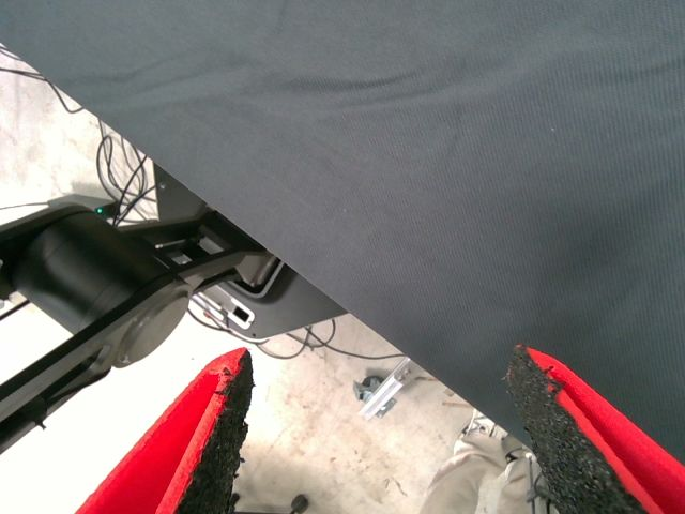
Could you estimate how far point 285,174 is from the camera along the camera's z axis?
17.4 cm

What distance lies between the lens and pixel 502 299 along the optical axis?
6.38 inches

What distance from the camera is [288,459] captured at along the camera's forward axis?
5.760ft

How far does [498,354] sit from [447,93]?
10.5 cm

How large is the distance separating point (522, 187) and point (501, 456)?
1.30m

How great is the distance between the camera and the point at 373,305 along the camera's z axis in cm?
18.3

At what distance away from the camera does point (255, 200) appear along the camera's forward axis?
0.18 metres

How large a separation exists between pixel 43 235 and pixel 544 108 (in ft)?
1.69

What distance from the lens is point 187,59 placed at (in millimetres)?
168

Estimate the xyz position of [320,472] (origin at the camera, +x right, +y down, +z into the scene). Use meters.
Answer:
(-0.102, 0.869, 1.713)

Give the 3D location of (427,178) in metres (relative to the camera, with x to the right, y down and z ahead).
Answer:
(0.031, -0.032, 0.155)

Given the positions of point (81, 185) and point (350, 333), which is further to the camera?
point (81, 185)

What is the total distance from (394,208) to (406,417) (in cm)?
139.6

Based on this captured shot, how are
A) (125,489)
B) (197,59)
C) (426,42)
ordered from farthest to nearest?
1. (197,59)
2. (426,42)
3. (125,489)

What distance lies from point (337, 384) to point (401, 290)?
137.4cm

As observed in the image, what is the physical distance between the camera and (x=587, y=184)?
13.8 centimetres

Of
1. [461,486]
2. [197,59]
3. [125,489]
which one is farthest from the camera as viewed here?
[461,486]

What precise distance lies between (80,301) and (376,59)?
0.44 m

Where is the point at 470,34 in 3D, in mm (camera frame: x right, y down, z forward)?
(41, -75, 133)

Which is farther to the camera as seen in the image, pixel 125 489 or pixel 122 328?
pixel 122 328

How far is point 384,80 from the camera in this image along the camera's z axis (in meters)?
0.15

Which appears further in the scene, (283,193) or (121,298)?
(121,298)

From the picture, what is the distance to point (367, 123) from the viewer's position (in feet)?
0.51
